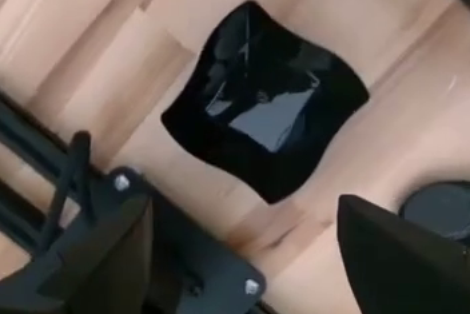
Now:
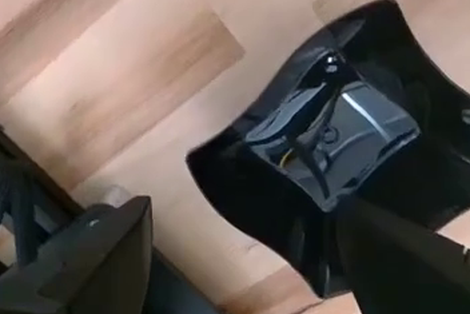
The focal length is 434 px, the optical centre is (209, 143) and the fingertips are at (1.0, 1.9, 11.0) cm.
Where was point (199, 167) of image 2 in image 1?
[172, 125]
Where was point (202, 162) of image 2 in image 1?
[172, 119]
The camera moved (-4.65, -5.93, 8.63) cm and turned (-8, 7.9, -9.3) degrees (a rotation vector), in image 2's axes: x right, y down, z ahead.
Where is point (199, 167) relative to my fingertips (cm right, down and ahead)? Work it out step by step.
Match in image 1: (172, 125)
Lens distortion: small
Corrected for the turn = (172, 125) rotated by (8, -7.9, 9.3) degrees = (118, 52)
Parallax in y = 52 - 167 = -115 px
Pixels from centre = 52 - 143 = -91 px
Depth = (focal length × move down - pixels from centre × move ahead) / parallax = (434 × (-5.93) - (-91) × 8.63) / (-115) = (-2573.62 - (-785.33)) / (-115) = -1788.29 / (-115) = 15.6 cm
Right of the camera = (x - centre x) × depth / focal length = (199 - 209) × 15.6 / 434 = -0.4 cm
Down from the camera = (y - centre y) × depth / focal length = (167 - 143) × 15.6 / 434 = 0.9 cm
Offset = (right, down, depth) - fingertips = (-0.4, 0.9, 15.6) - (1.0, 1.9, 11.0) = (-1.4, -1.0, 4.6) cm
Is that point where the fingertips would close? no
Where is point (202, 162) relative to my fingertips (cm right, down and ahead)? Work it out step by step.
Match in image 1: (172, 119)
Lens distortion: small
Corrected for the turn = (172, 119) rotated by (8, -7.9, 9.3) degrees = (119, 45)
Parallax in y = 45 - 162 = -117 px
Pixels from centre = 45 - 143 = -98 px
Depth = (focal length × move down - pixels from centre × move ahead) / parallax = (434 × (-5.93) - (-98) × 8.63) / (-117) = (-2573.62 - (-845.74)) / (-117) = -1727.88 / (-117) = 14.8 cm
Right of the camera = (x - centre x) × depth / focal length = (202 - 209) × 14.8 / 434 = -0.2 cm
Down from the camera = (y - centre y) × depth / focal length = (162 - 143) × 14.8 / 434 = 0.6 cm
Offset = (right, down, depth) - fingertips = (-0.2, 0.6, 14.8) - (1.0, 1.9, 11.0) = (-1.2, -1.3, 3.8) cm
Is that point where the fingertips would close? no
